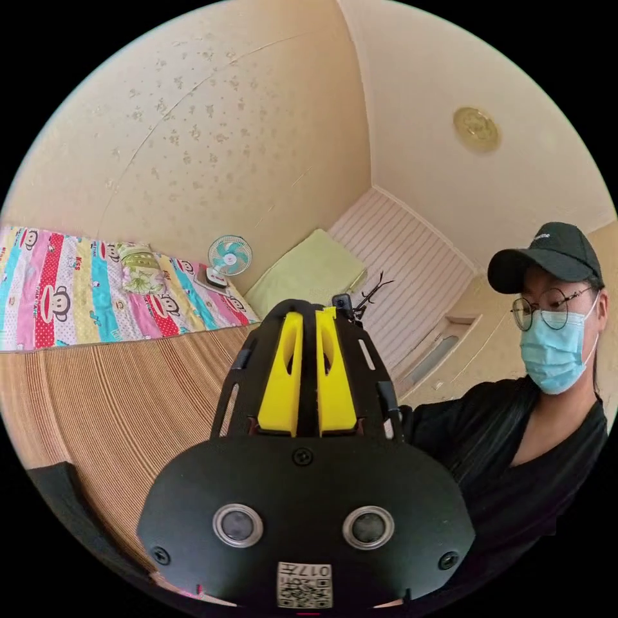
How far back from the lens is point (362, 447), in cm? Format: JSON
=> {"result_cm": 4.8}
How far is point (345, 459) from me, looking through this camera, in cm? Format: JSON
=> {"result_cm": 4.5}
